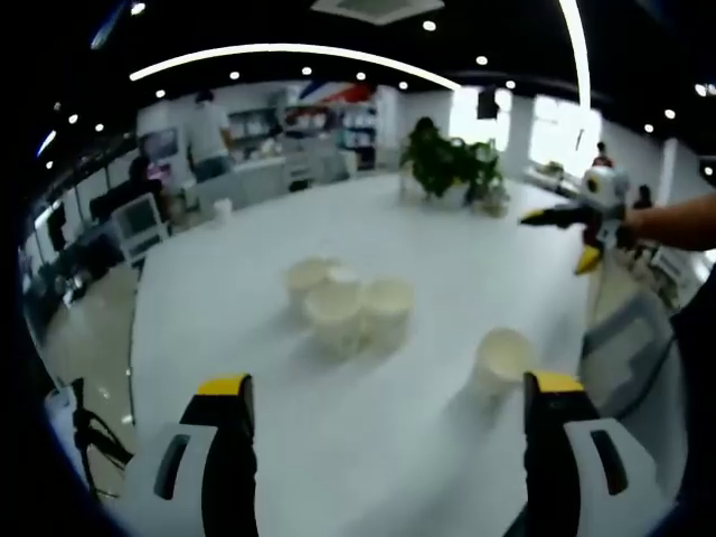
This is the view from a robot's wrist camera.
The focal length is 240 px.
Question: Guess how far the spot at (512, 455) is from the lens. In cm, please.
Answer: It's 18.4 centimeters away.

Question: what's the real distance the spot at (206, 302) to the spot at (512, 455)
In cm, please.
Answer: It comes to 57.9 centimeters.

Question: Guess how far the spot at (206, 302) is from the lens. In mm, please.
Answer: Roughly 396 millimeters from the viewpoint.

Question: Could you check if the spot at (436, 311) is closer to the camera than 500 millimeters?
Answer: Yes

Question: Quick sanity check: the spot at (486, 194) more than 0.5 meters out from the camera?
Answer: Yes

